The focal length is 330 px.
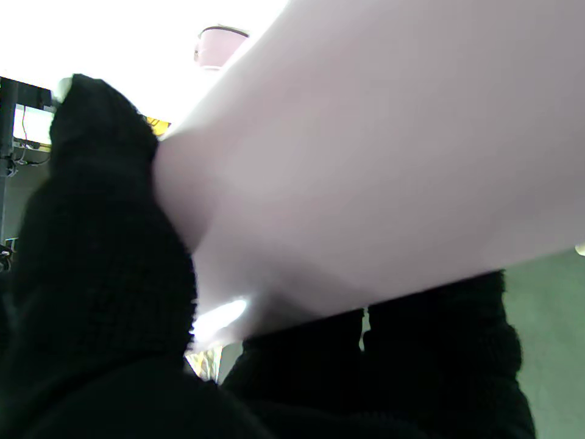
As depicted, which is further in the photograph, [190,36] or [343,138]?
[190,36]

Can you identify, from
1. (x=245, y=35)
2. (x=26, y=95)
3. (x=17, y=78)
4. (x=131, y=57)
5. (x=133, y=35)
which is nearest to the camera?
(x=245, y=35)

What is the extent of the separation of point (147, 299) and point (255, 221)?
0.03 meters

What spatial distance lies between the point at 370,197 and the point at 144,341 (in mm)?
48

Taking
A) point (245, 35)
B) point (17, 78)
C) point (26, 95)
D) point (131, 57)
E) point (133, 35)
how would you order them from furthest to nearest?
point (26, 95), point (17, 78), point (131, 57), point (133, 35), point (245, 35)

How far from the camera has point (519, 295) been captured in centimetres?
49.4

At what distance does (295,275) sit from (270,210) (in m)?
0.02

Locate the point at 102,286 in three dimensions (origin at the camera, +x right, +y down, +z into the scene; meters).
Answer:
(-0.031, 0.011, 0.055)

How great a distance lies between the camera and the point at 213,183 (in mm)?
75

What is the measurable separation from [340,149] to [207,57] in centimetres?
33.8

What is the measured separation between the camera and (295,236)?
7.5 cm

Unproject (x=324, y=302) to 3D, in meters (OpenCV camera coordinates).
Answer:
(0.009, 0.022, 0.088)

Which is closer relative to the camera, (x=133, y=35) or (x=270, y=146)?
(x=270, y=146)

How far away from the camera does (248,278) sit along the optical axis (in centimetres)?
8.7

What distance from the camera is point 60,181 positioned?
0.210 ft

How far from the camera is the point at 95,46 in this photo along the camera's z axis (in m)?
0.46

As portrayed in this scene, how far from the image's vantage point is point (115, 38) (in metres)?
0.42

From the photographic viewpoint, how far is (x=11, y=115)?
96.0 cm

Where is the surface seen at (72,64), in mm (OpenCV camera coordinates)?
(-344, -242, 553)

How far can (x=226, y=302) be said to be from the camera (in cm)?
9.4

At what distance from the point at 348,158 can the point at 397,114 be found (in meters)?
0.01

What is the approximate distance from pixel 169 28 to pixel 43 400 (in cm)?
40.0
